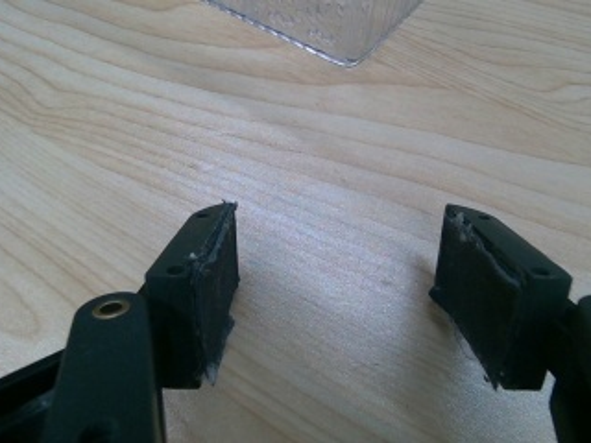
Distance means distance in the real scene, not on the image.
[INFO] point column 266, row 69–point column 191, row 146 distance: 4 centimetres
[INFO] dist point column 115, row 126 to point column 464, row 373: 13 centimetres
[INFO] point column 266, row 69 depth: 15 centimetres
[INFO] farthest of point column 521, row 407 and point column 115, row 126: point column 115, row 126
